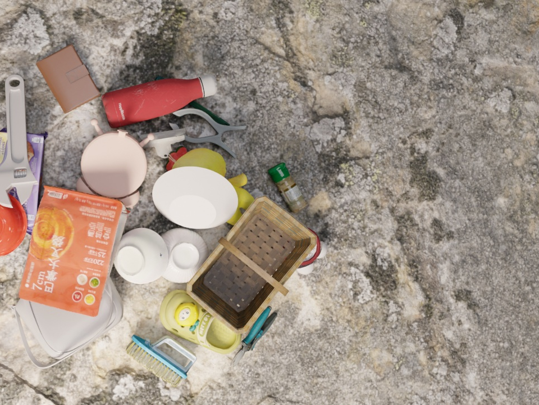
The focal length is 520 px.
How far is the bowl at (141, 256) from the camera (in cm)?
102.7
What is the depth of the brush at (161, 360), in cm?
105.2
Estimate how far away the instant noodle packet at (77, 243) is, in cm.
98.6
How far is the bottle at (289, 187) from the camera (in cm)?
113.1
